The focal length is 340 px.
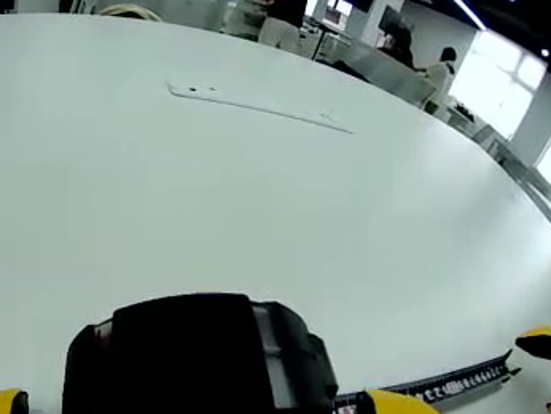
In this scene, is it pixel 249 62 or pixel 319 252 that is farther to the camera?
pixel 249 62

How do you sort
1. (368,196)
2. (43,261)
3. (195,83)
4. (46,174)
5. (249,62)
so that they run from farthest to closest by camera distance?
(249,62) > (195,83) > (368,196) > (46,174) > (43,261)

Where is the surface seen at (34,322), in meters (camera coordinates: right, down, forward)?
(-0.113, 0.054, 0.122)

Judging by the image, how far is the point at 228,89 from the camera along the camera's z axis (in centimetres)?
47.3

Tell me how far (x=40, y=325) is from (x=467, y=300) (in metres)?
0.368

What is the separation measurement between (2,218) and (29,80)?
0.257m

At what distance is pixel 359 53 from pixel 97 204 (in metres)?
1.840

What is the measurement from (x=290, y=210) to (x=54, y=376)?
216 mm

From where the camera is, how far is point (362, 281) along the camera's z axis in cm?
25.2

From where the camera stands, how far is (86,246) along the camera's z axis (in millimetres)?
171

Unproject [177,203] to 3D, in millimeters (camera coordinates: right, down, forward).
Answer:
(-70, -3, 233)

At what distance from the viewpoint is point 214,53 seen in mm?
649

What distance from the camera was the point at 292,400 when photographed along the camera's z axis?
0.229 feet

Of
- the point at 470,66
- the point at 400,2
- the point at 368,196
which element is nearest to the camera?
the point at 368,196

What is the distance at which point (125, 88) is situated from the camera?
0.361 metres

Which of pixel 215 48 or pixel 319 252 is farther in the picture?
pixel 215 48

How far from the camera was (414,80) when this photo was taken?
1729mm

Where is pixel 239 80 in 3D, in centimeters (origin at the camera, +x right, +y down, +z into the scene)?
(-5.3, -21.4, 53.8)

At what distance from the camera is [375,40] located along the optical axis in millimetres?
3412

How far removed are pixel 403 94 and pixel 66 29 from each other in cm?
172.1

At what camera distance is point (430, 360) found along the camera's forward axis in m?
0.215

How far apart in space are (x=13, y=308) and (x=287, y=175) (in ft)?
0.860

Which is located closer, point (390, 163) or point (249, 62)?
point (390, 163)
